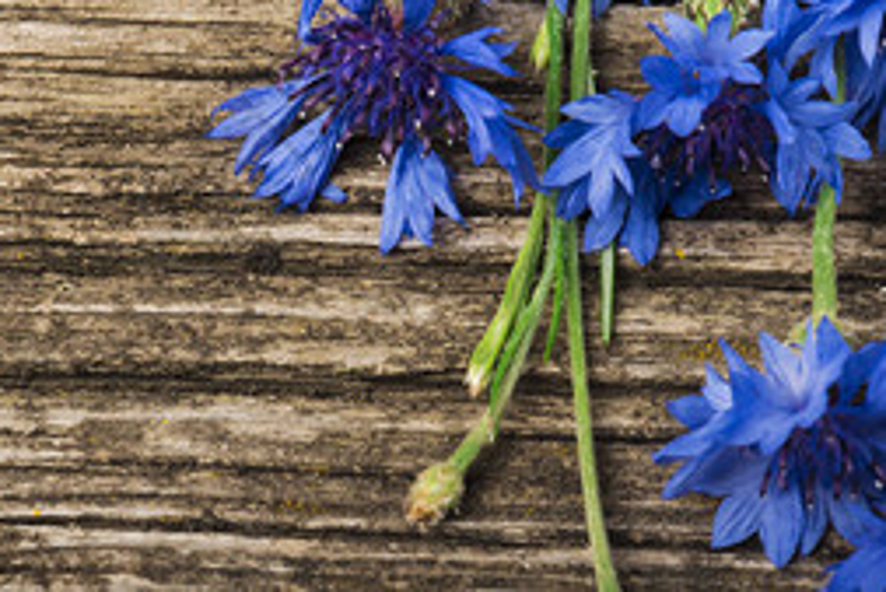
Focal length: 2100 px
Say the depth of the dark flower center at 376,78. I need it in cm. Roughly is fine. 28
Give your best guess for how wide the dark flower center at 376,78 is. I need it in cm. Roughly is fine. 2
